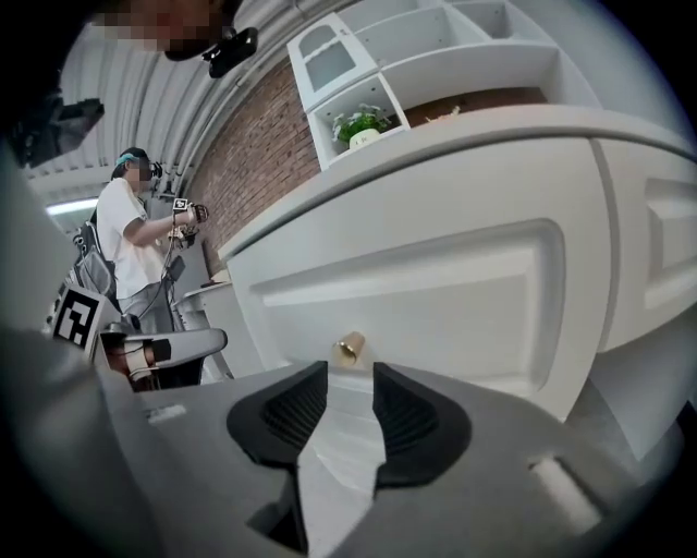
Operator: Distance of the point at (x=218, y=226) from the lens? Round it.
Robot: 144 centimeters
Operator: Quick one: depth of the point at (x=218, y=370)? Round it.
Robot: 81 centimeters
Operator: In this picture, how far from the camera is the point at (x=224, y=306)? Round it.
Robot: 66 centimeters
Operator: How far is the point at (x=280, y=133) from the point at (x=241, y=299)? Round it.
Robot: 126 centimeters
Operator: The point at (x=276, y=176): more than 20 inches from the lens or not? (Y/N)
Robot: Y
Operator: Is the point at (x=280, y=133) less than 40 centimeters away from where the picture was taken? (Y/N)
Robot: N
